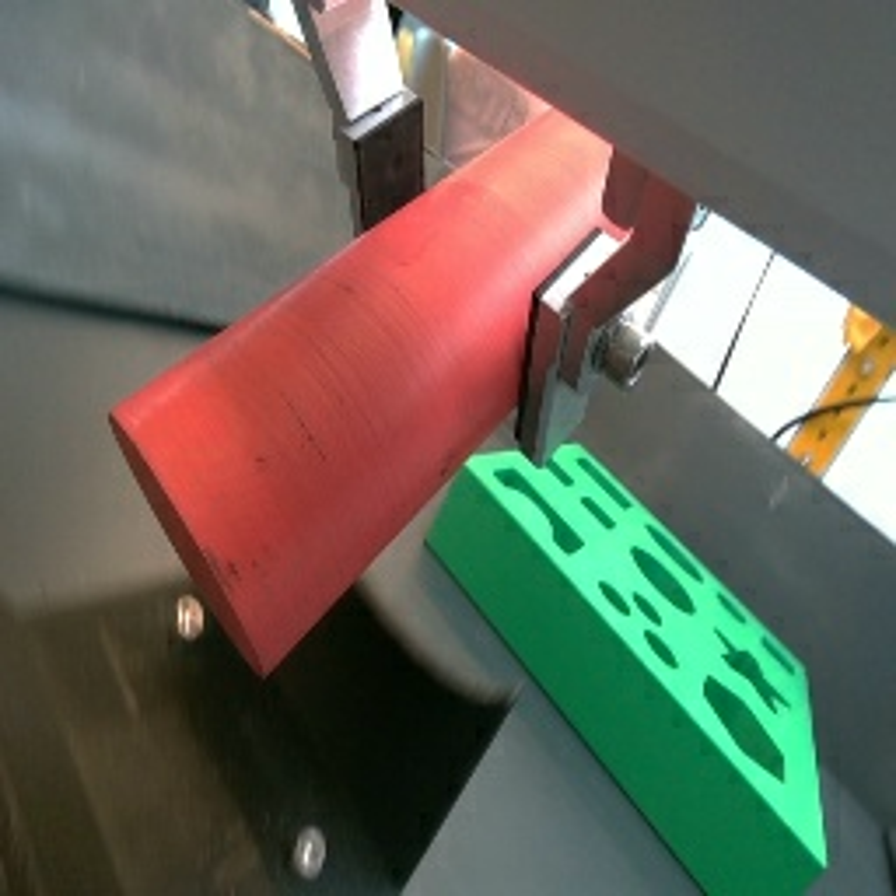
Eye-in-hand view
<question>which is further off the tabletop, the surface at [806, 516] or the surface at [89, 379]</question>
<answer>the surface at [806, 516]</answer>
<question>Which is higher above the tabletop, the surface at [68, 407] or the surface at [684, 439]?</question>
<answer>the surface at [684, 439]</answer>
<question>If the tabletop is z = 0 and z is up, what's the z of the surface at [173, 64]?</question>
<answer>4.2 in</answer>
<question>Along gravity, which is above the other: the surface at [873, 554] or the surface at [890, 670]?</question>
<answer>the surface at [873, 554]</answer>
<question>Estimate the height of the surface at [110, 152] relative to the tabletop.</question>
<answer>2.3 in</answer>
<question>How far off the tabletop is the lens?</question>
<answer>5.8 in</answer>
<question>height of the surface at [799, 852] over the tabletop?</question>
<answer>1.8 in</answer>
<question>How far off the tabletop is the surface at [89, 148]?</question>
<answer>2.2 in</answer>
